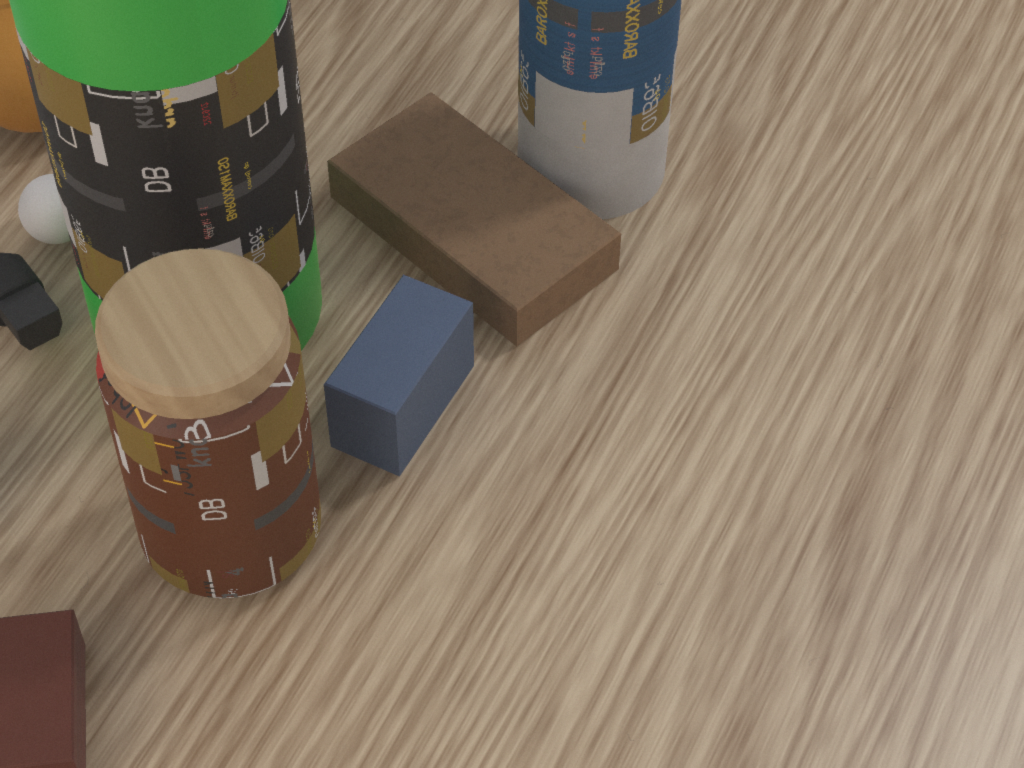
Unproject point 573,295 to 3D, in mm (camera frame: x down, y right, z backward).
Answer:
(-34, 23, -758)

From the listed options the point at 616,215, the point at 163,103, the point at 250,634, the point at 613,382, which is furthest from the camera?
the point at 616,215

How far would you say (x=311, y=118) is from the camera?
824 millimetres

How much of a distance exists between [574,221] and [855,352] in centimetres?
11.7

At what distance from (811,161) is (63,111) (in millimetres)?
319

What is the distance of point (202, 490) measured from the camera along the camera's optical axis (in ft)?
2.048

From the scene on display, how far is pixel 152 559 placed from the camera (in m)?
0.676

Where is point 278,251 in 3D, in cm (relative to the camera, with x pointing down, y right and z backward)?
(-4.6, -8.2, -69.7)

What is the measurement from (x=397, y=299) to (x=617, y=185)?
113mm

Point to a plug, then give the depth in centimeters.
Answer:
[26, 303], 74.0 centimeters

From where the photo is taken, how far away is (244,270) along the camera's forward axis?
0.617m

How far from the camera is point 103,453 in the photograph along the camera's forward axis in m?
0.719

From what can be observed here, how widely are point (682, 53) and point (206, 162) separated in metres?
0.277

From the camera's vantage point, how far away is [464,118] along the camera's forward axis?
79.3cm

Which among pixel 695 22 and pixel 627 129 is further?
pixel 695 22

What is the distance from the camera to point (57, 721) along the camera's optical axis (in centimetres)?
62.6

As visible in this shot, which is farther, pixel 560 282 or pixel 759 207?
pixel 759 207

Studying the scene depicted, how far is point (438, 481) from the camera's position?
28.06 inches

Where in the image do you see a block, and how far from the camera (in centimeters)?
(400, 375), 69.3 centimeters
